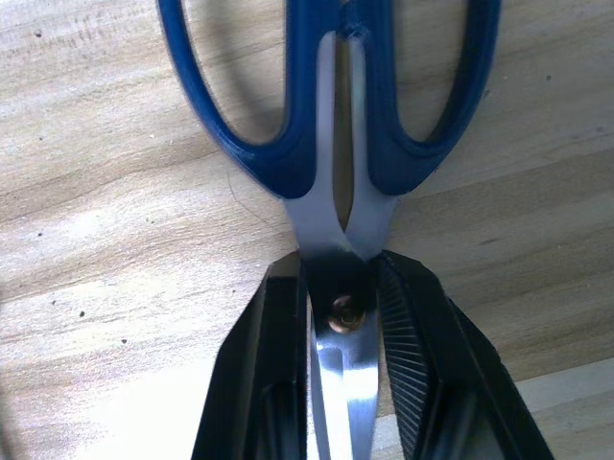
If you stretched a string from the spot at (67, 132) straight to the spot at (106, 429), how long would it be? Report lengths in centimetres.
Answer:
8.8
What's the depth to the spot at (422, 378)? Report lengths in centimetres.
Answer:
6.4
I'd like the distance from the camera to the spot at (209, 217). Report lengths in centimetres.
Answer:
10.7
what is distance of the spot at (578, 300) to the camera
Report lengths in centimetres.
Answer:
11.0
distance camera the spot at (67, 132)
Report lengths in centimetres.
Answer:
10.4
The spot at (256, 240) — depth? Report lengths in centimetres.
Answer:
10.7
